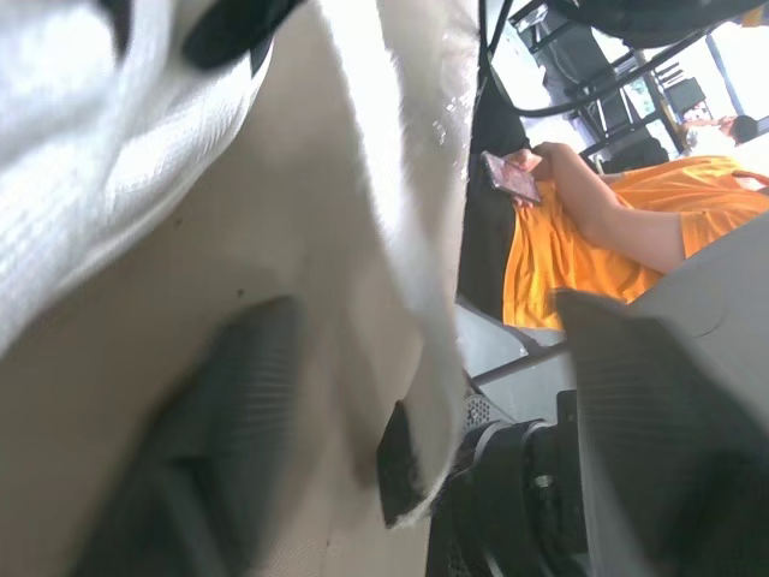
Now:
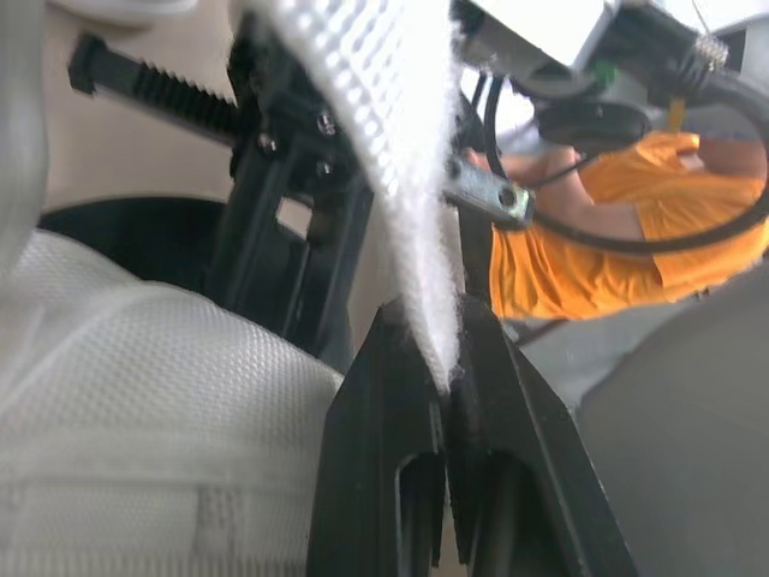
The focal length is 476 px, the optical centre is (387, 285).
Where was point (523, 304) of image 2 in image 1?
[537, 311]
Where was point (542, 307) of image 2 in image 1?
[554, 317]
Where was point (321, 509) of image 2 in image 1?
on the gripper
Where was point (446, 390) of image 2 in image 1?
moved
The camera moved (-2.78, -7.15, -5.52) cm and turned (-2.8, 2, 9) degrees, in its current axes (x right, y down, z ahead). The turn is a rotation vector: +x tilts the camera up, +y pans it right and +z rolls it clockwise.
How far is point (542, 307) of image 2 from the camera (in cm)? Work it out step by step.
Match in image 1: (554, 317)
Lens distortion: small
Without the rotation = (554, 317) rotated by (2.8, -2, -9) degrees = (537, 269)
Parallax in y = 269 - 307 = -38 px
Pixels from centre = 269 - 285 = -16 px
Depth = (focal length * move down - pixels from centre * move ahead) / parallax = (476 * (-7.15) - (-16) * (-5.52)) / (-38) = (-3403.4 - 88.32) / (-38) = -3491.72 / (-38) = 91.9 cm
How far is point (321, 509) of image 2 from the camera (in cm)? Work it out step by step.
Match in image 1: it moves with the camera, so can't triangulate
Depth by eye ≈ 5.4 cm
